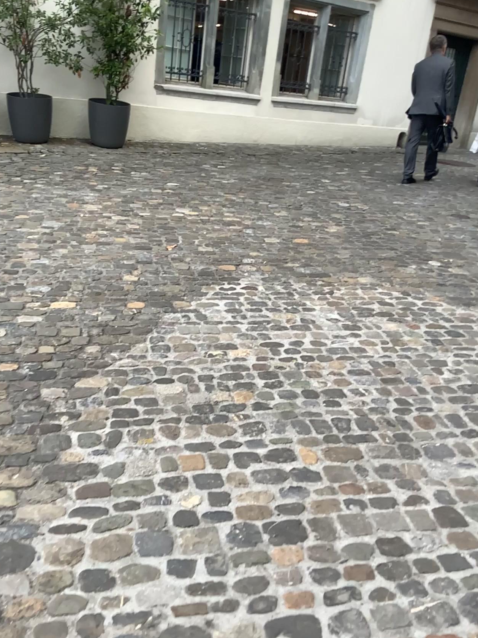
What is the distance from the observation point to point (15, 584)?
1.55 m

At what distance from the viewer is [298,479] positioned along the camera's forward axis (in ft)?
6.66

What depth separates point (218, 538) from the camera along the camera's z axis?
5.75 ft

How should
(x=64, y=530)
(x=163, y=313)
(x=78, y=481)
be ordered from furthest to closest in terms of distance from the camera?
(x=163, y=313) → (x=78, y=481) → (x=64, y=530)

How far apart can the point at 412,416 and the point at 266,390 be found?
0.60 meters

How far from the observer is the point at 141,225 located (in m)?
4.72

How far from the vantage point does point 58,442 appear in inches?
83.3

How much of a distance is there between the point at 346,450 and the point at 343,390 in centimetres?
44

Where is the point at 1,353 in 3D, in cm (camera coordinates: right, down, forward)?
(-105, 15, 268)

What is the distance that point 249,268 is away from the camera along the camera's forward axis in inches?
158

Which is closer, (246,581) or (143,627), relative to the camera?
(143,627)

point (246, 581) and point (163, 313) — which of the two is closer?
point (246, 581)

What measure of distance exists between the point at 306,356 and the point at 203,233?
2035 mm

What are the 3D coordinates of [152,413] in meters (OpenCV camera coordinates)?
(-0.33, 0.36, 2.32)

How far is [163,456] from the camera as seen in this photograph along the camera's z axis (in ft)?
6.83

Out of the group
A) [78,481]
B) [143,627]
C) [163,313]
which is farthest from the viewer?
[163,313]

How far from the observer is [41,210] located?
4.87 m

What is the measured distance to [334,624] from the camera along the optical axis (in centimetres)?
152

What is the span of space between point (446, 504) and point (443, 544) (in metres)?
0.19

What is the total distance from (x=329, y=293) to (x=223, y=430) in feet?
5.48

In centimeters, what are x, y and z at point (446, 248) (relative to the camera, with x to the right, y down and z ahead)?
(168, -58, 492)

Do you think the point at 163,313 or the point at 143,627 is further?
the point at 163,313

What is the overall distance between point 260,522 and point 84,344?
1.34 metres
